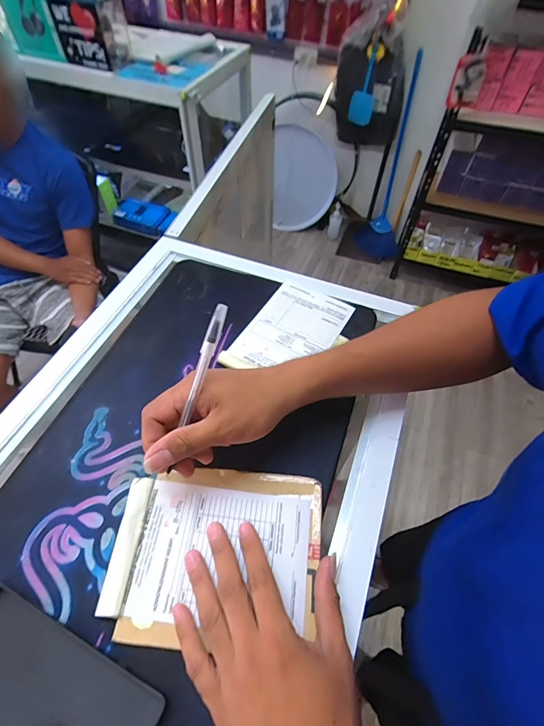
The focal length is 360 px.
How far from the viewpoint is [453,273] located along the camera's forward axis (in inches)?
75.81

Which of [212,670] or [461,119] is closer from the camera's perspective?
[212,670]

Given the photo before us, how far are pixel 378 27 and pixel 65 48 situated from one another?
1.019m

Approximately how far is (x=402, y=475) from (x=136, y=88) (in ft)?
4.903

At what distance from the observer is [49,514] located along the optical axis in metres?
0.329

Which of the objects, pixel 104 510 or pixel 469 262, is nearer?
pixel 104 510

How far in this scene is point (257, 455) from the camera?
13.90 inches

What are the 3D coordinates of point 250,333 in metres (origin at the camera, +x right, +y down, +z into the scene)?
(-0.027, -0.036, 0.447)

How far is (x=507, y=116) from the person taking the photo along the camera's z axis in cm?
139.5

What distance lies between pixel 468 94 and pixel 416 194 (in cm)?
51.9

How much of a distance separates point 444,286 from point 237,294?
6.074 ft

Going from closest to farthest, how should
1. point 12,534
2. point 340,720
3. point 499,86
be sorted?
point 340,720 → point 12,534 → point 499,86

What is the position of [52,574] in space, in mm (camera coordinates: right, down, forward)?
(-184, 178, 301)

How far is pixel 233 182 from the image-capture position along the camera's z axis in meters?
0.779

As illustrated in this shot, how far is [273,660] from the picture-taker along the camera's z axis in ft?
0.765

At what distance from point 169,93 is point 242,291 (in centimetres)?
71.7

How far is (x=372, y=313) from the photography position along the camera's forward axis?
481mm

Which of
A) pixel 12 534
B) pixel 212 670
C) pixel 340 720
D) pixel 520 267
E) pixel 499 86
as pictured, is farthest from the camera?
pixel 520 267

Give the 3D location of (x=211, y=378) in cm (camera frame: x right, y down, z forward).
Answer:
(-5.1, 1.3, 29.8)

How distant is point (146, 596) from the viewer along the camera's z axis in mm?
289

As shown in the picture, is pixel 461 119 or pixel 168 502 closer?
pixel 168 502

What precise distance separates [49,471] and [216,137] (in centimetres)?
155.6

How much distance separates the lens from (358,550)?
12.47 inches
